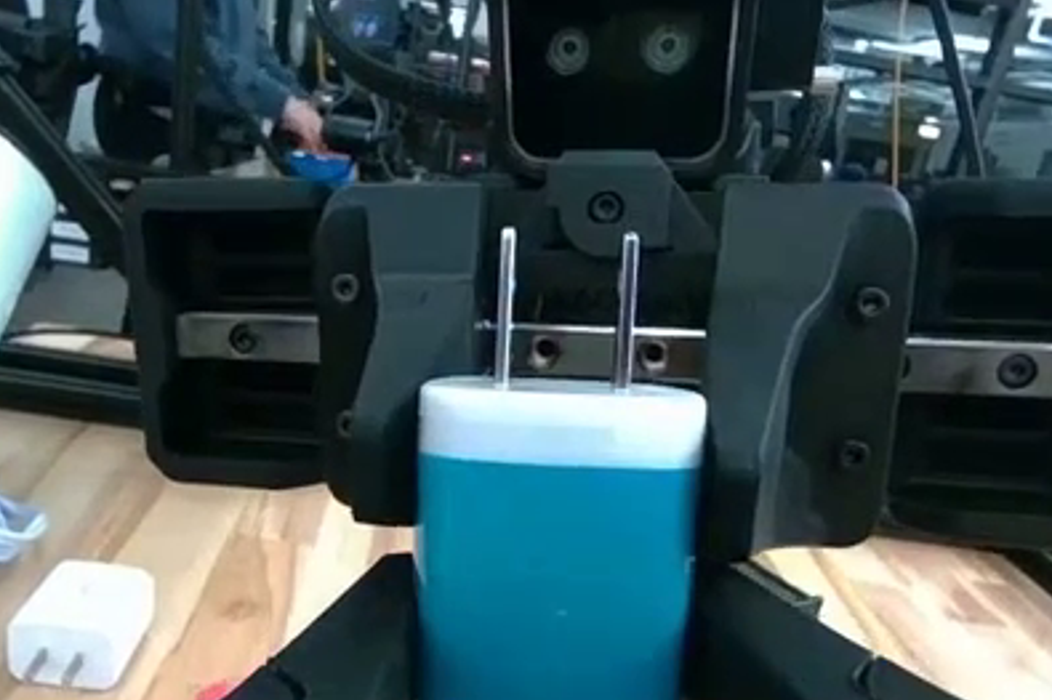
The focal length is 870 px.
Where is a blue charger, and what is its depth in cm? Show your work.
Pixel: (555, 459)
Opposite edges: (420, 479), (696, 491)
Apparent size = √((696 - 420)² + (491 - 479)²) = 276 px
True size ≈ 2.8 cm
Depth = focal length × true size / apparent size = 870 × 2.8 / 276 = 8.8 cm
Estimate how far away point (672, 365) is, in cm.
14.9
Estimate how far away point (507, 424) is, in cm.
8.7
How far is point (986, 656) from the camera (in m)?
0.45
